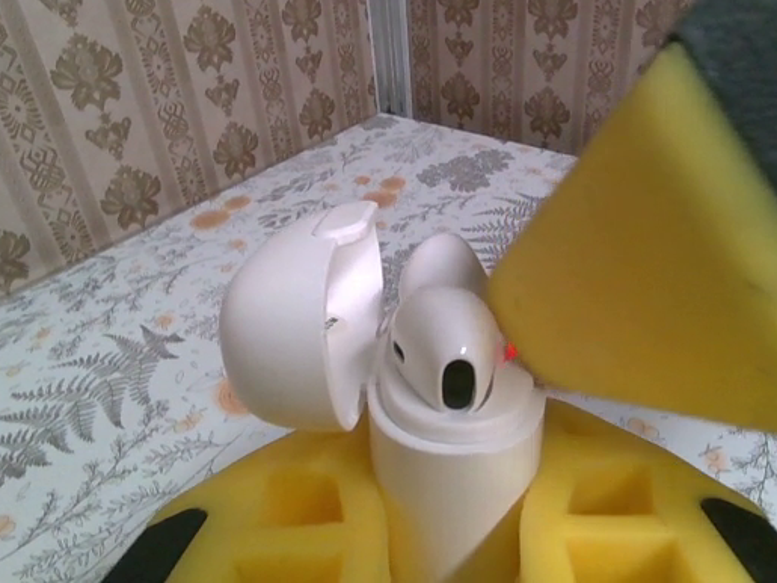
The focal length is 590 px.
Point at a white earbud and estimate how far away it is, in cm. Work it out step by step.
Position in the image: (444, 333)
Opposite edges: (445, 287), (445, 410)
Apparent size = 410 − 287 = 123 px
Real size ≈ 1.3 cm
Depth = focal length × real size / apparent size = 590 × 1.3 / 123 = 6.2 cm
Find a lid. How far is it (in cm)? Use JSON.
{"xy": [300, 319], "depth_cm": 5.8}
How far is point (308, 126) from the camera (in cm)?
82.3
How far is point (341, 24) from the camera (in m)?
0.825
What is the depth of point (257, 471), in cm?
6.8
